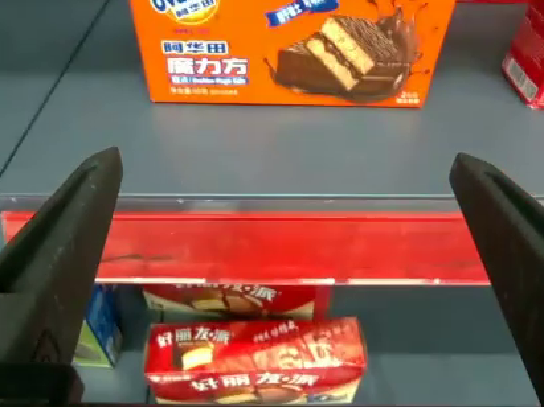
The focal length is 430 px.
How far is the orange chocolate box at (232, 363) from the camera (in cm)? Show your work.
Physical size ≈ 25.8 cm
Edge pixels: (144, 367), (365, 359)
Apparent size = √((365 − 144)² + (367 − 359)²) = 221 px
Depth = focal length × physical size / apparent size = 430 × 25.8 / 221 = 50.2 cm
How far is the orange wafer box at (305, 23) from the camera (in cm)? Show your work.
Physical size ≈ 18.4 cm
Edge pixels: (135, 23), (448, 23)
Apparent size = 448 − 135 = 313 px
Depth = focal length × physical size / apparent size = 430 × 18.4 / 313 = 25.3 cm
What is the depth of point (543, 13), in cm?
27.0
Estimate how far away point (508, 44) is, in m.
0.355
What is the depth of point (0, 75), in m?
0.325
